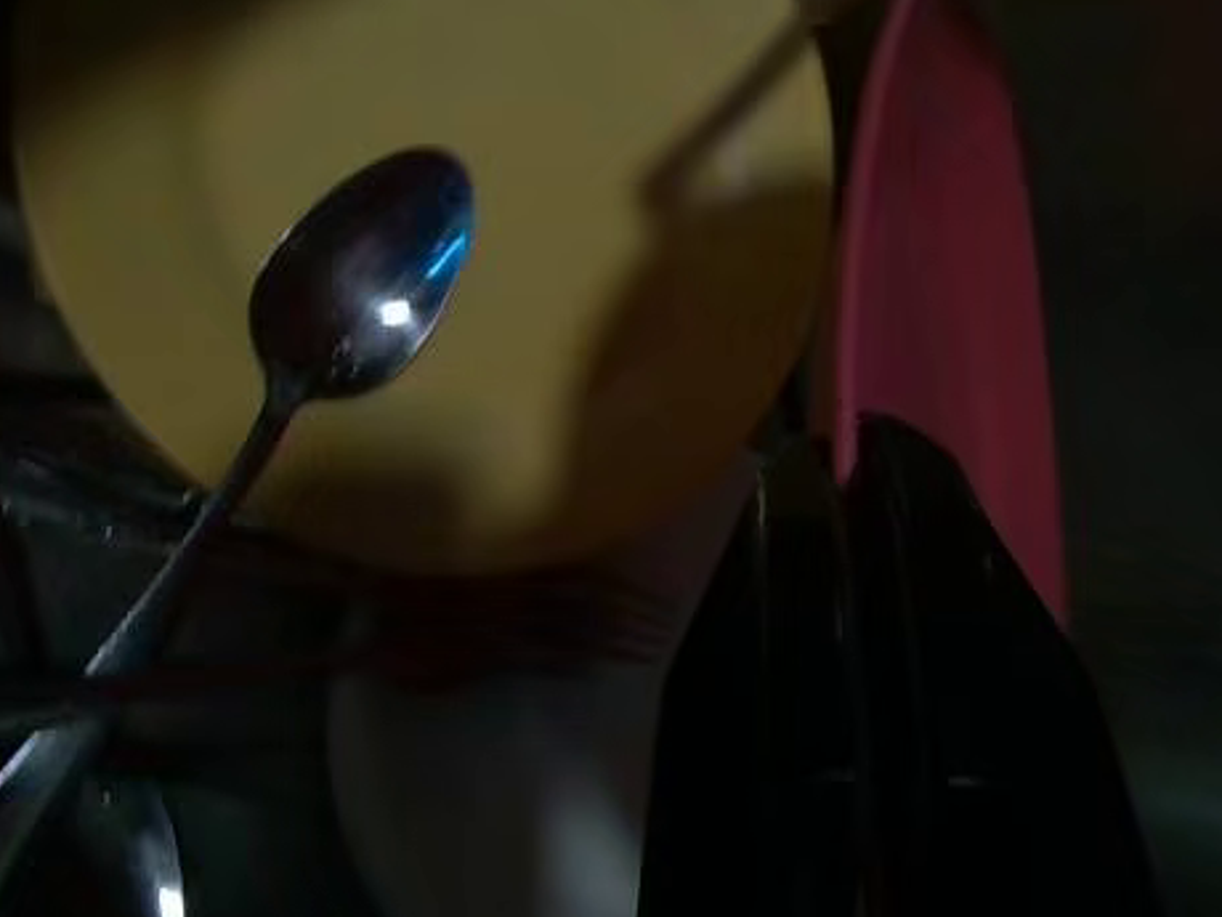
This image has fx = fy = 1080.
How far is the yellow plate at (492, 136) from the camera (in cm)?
22.2
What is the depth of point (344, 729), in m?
0.26
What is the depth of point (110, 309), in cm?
20.8
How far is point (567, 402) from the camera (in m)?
0.24
